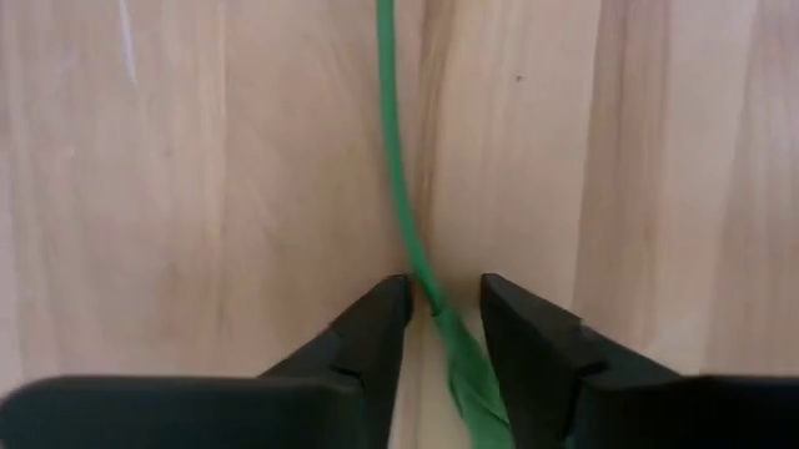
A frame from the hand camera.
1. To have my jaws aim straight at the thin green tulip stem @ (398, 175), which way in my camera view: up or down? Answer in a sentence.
Camera frame says up.
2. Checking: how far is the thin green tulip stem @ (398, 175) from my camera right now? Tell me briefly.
About 9.4 centimetres.
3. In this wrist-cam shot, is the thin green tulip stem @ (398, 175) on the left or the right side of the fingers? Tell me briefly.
Confirmed: left.
